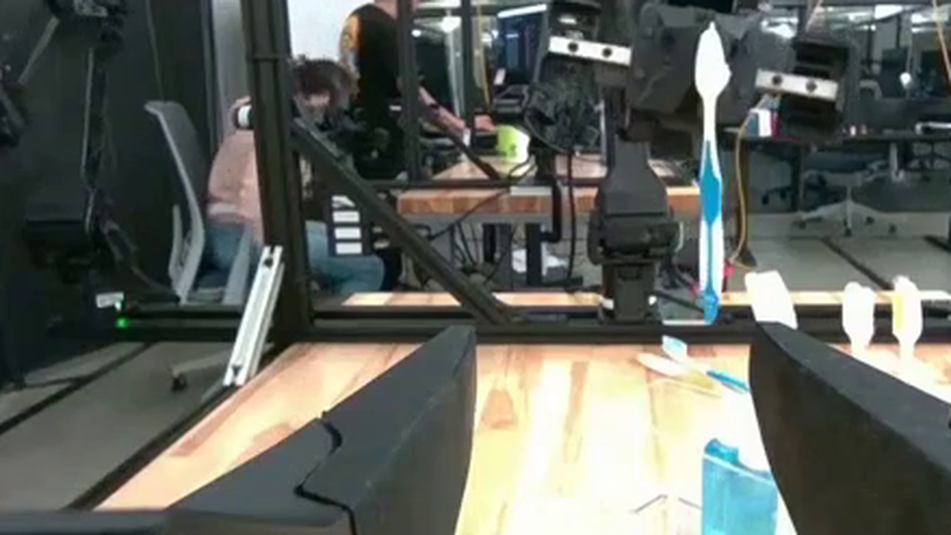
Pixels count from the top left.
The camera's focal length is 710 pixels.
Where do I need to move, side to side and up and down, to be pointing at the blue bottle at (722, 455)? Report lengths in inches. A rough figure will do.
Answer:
3 right, 7 down
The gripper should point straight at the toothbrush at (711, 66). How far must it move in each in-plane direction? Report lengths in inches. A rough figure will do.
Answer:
2 right, 1 up
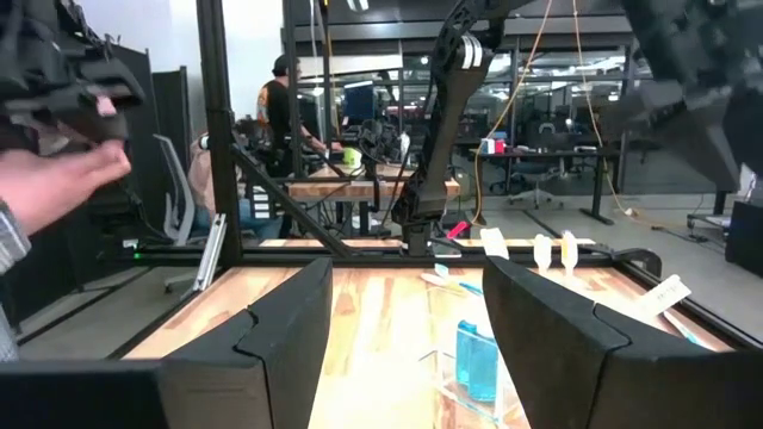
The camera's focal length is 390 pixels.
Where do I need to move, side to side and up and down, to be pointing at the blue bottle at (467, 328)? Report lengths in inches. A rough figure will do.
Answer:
3 right, 7 down
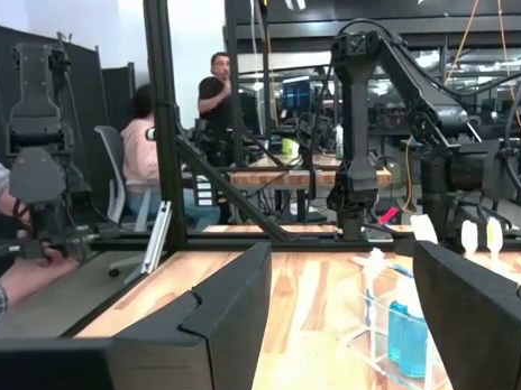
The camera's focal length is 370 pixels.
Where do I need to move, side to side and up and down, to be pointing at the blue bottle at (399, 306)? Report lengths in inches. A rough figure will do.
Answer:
3 right, 7 down
